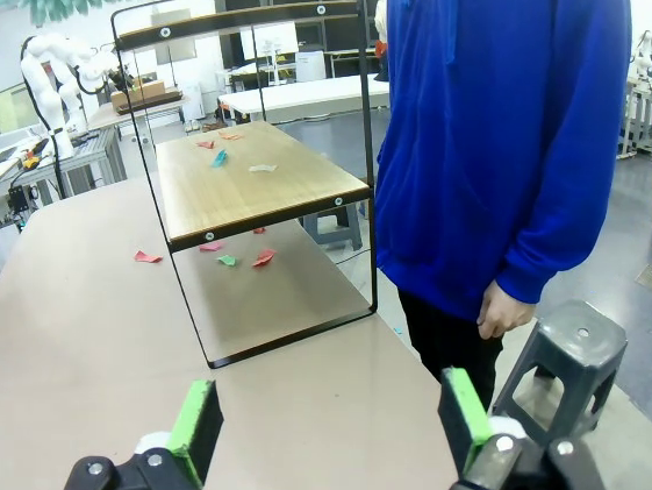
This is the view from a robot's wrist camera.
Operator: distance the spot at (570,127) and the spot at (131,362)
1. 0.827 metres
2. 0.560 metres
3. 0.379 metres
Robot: 2
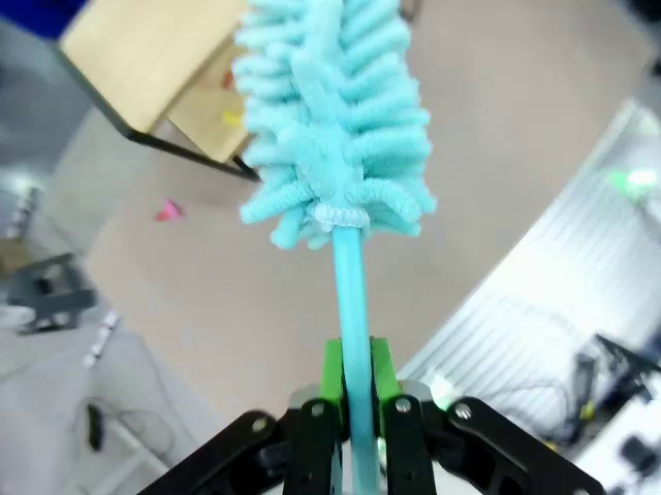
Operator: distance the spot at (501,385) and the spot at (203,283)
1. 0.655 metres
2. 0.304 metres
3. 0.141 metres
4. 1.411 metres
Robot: 1
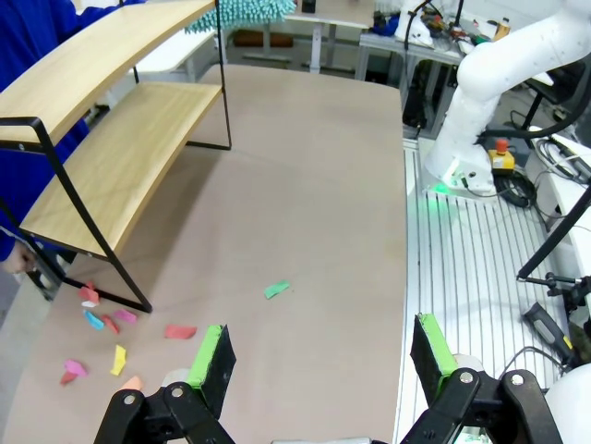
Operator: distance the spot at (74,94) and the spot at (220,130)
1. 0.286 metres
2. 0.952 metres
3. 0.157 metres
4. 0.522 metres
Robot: 4
